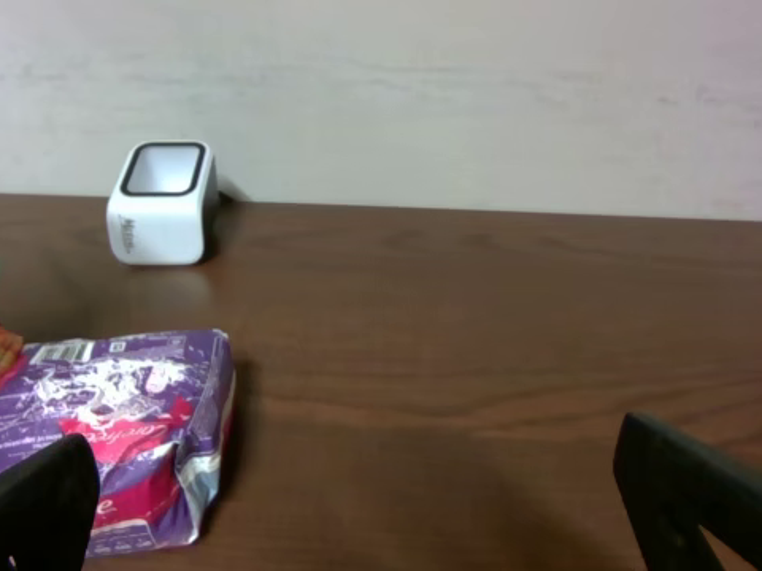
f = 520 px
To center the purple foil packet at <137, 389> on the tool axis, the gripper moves 10.2 cm left and 8.1 cm down.
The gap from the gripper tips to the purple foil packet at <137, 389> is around 18.8 cm.
